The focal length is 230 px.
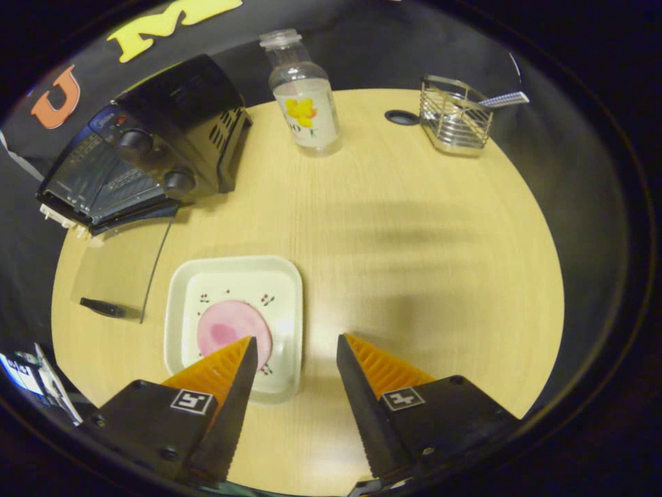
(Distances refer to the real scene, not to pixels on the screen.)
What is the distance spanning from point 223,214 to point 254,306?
135 millimetres

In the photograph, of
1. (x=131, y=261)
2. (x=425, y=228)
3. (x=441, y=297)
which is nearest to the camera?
(x=441, y=297)

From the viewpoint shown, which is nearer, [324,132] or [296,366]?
[296,366]

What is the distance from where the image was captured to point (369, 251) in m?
0.205

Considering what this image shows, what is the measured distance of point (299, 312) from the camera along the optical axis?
178mm

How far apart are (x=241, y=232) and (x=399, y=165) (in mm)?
210

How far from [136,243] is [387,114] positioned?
0.480 meters

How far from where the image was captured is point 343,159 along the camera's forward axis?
0.261 meters

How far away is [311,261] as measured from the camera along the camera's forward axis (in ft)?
0.678

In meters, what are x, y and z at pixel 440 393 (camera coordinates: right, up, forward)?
(0.051, -0.067, 0.065)

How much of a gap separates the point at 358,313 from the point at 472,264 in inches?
5.06

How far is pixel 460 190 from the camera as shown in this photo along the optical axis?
227 millimetres

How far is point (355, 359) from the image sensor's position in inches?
4.36

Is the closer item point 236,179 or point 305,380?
point 305,380

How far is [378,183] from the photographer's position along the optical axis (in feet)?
0.785

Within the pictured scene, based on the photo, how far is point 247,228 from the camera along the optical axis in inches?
9.11

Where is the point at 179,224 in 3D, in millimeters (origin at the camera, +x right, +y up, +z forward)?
(-204, 39, 251)

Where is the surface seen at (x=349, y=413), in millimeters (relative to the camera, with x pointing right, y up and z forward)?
(25, -161, 142)

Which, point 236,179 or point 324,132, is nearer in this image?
point 324,132

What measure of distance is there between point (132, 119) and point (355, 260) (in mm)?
253

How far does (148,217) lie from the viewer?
0.232 meters

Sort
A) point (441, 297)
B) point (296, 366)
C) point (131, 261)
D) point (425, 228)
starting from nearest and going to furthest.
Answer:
point (296, 366) < point (441, 297) < point (425, 228) < point (131, 261)

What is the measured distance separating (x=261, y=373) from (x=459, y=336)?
0.602 feet
